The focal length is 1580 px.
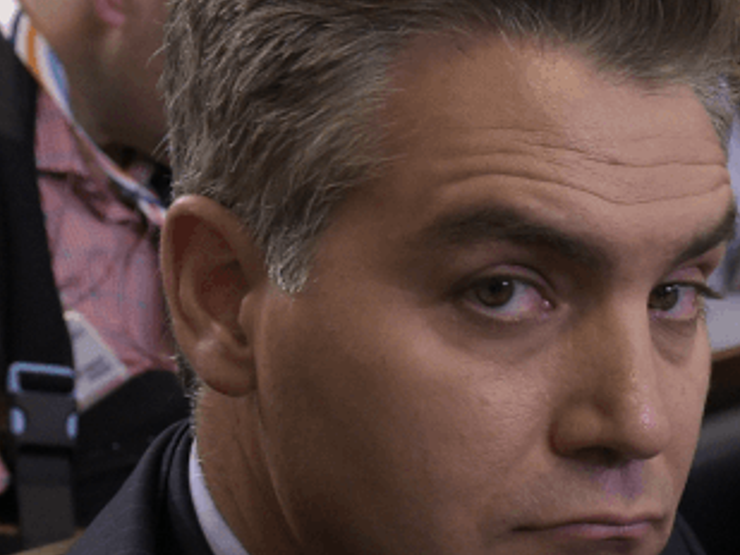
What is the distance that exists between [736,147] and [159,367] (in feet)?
4.60

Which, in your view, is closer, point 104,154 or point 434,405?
point 434,405

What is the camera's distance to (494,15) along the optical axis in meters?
0.74

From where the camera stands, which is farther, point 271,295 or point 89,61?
point 89,61

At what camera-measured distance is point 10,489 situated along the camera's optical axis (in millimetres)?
1823

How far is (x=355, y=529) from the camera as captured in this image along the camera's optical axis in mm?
743

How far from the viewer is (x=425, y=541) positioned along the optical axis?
0.73 meters

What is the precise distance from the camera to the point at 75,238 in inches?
74.4

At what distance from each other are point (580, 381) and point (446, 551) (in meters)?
0.10

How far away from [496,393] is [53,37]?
4.44 feet

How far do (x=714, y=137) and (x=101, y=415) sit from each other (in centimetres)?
114

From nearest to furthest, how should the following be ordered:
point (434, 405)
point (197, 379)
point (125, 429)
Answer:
point (434, 405) → point (197, 379) → point (125, 429)

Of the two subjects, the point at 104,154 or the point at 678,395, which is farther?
the point at 104,154

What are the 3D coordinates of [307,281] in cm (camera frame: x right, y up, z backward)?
(-3, 0, -74)

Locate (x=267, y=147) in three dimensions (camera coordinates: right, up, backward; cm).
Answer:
(-5, 6, -76)

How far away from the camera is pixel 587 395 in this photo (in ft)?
2.39

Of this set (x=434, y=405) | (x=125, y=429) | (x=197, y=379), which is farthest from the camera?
(x=125, y=429)

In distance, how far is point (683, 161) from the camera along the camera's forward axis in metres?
0.77

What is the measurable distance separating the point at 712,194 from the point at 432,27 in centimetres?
17

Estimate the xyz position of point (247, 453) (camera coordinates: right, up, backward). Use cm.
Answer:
(-6, -9, -82)

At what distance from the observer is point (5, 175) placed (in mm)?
1806

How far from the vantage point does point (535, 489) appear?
0.72 m

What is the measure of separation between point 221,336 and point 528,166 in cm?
18
